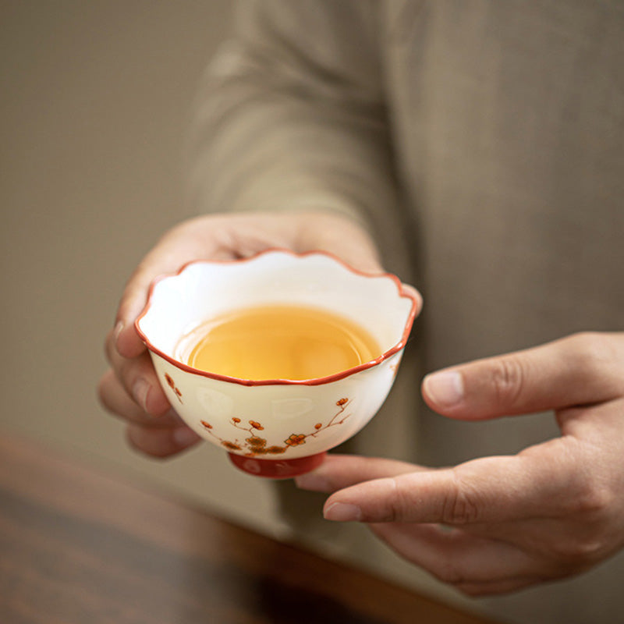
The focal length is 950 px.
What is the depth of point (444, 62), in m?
0.390
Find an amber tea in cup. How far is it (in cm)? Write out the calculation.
Pixel: (278, 344)
Opposite edges: (178, 347), (376, 342)
Apparent size = sqrt((376 - 178)^2 + (347 - 342)^2) = 198 px
True size ≈ 6.1 cm
Depth = focal length * true size / apparent size = 950 * 6.1 / 198 = 29.3 cm
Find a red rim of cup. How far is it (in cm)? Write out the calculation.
Pixel: (251, 383)
Opposite edges: (134, 324), (415, 315)
Apparent size = sqrt((415 - 134)^2 + (324 - 315)^2) = 281 px
True size ≈ 7.6 cm
Depth = focal length * true size / apparent size = 950 * 7.6 / 281 = 25.7 cm
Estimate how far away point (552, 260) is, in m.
0.393
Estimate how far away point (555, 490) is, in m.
0.287
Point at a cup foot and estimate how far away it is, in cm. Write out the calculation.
Pixel: (277, 466)
Opposite edges: (234, 465), (322, 462)
Apparent size = sqrt((322 - 234)^2 + (465 - 462)^2) = 88 px
True size ≈ 2.6 cm
Depth = focal length * true size / apparent size = 950 * 2.6 / 88 = 28.1 cm
